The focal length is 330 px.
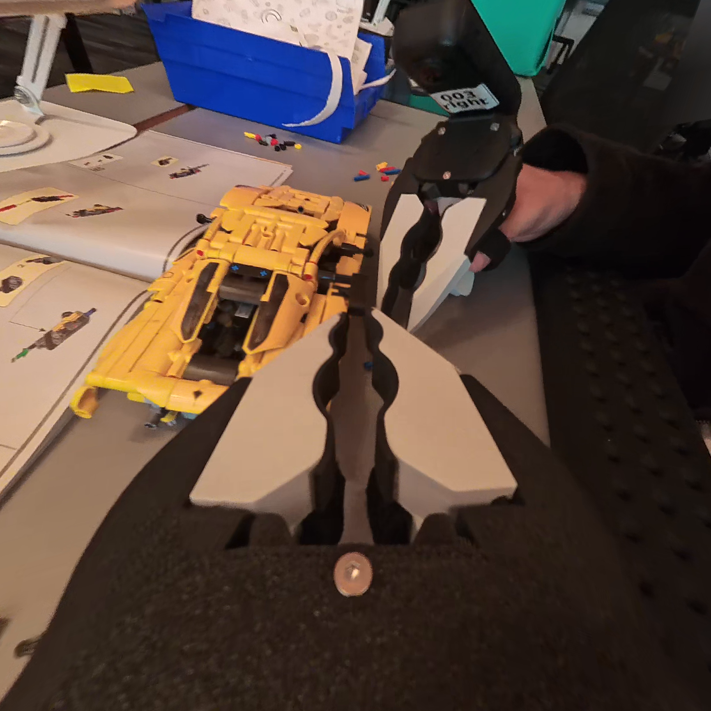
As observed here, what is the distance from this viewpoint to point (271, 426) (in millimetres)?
80

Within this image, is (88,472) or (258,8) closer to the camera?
(88,472)

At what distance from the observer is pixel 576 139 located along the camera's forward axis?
27.7 centimetres

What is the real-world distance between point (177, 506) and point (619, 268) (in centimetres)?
41.8

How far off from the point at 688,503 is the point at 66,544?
0.315 metres

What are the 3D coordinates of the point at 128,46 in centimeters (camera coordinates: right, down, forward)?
(-184.9, -252.3, 263.6)

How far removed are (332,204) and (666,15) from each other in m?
1.231

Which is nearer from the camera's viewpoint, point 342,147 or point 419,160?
point 419,160

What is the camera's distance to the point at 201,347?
7.24 inches

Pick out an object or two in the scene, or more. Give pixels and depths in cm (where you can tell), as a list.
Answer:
- green bin [504, 5]: 95.0 cm
- blue bin [257, 73]: 43.0 cm
- yellow lego car [240, 303]
- white stand [31, 120]: 37.4 cm
- black perforated mat [607, 419]: 21.2 cm
- open instruction booklet [73, 214]: 26.2 cm

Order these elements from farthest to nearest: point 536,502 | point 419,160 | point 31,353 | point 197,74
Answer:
point 197,74 > point 419,160 > point 31,353 > point 536,502

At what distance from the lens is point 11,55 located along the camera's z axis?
2.330 m

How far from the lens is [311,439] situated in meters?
0.076

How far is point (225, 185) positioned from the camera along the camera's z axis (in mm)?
358

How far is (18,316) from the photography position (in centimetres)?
20.3

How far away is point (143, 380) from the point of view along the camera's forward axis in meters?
0.150

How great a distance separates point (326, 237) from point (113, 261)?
159mm

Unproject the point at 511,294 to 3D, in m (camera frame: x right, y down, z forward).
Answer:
(0.151, -0.059, 0.314)
